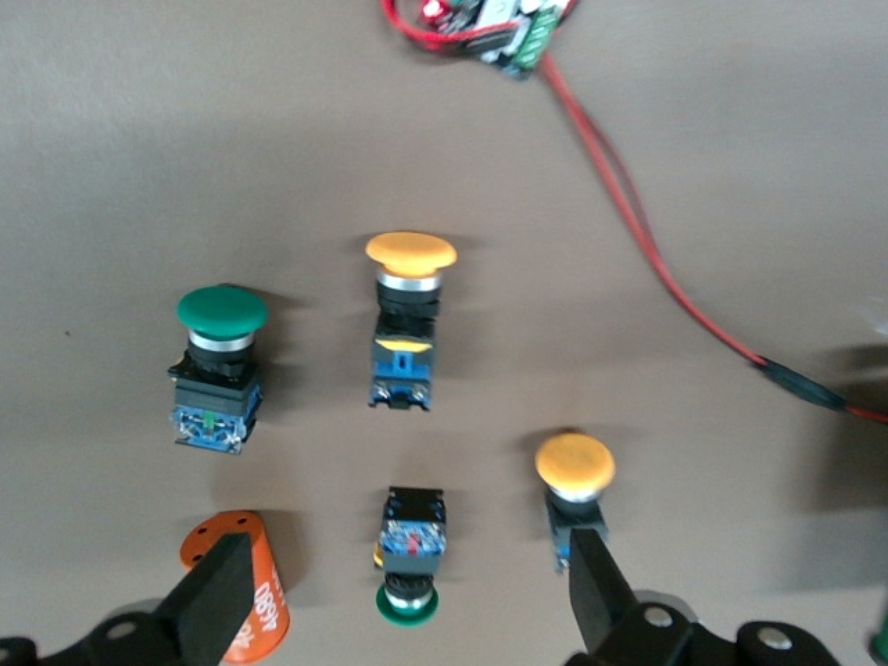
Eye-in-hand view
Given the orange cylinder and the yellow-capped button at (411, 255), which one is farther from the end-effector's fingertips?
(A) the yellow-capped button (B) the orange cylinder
(B)

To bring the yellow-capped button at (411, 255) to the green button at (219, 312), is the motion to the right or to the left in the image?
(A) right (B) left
(B)

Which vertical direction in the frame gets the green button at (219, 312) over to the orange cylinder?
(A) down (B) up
(A)

